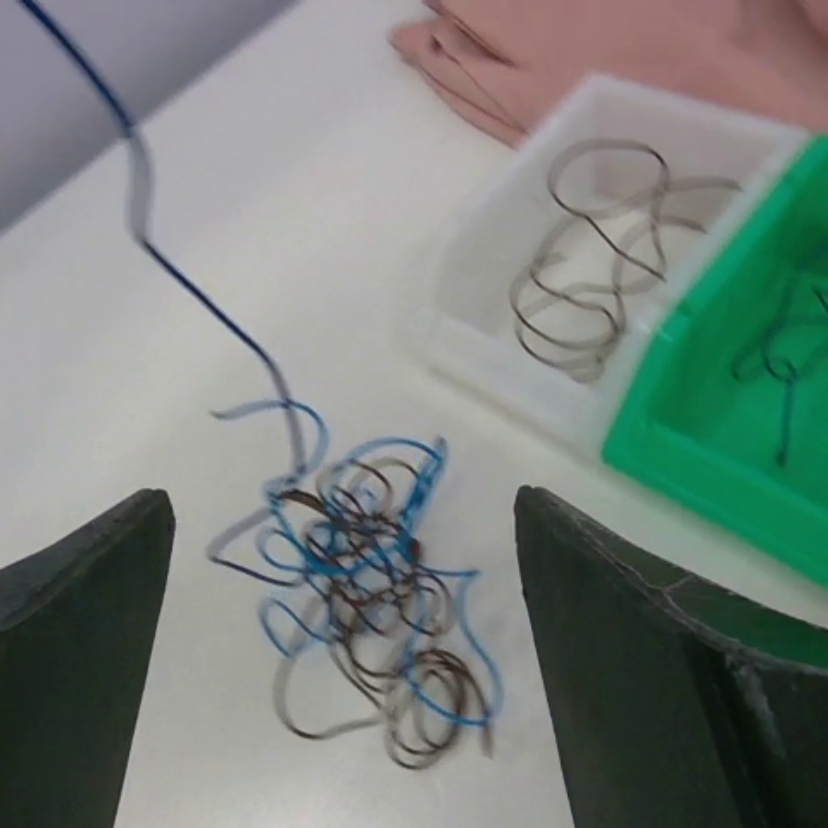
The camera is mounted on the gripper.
Measured from the camera, the white bin is thirty-eight centimetres away.
